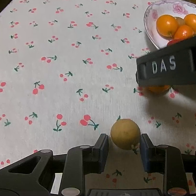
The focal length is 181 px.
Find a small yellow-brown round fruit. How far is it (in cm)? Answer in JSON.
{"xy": [124, 132], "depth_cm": 15.3}
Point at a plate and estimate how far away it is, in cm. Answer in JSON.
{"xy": [149, 16], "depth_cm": 24.9}
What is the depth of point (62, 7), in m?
0.264
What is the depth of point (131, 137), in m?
0.153
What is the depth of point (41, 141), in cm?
15.7
